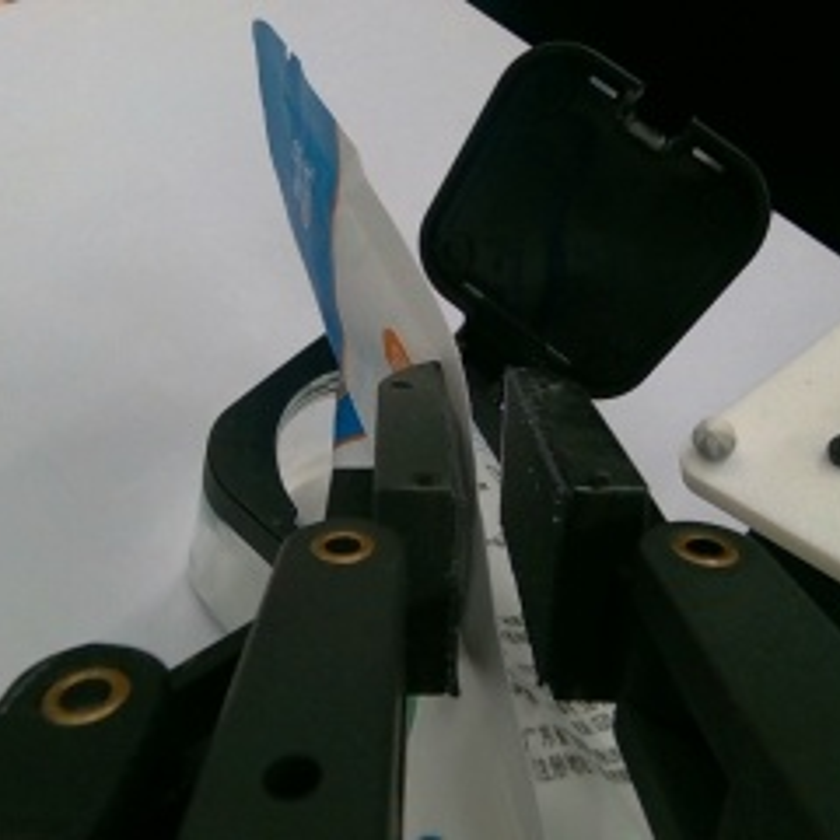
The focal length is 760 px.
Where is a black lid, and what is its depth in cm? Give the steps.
Position in the image: (596, 218)
Endpoints: (459, 150), (697, 317)
Apparent size = sqrt((697 - 459)**2 + (317 - 150)**2) = 291 px
Physical size ~ 7.3 cm
Distance from the camera = focal length * physical size / apparent size = 760 * 7.3 / 291 = 19.1 cm
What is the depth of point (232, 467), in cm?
17.6
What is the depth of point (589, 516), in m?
0.079
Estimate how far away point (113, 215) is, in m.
0.316
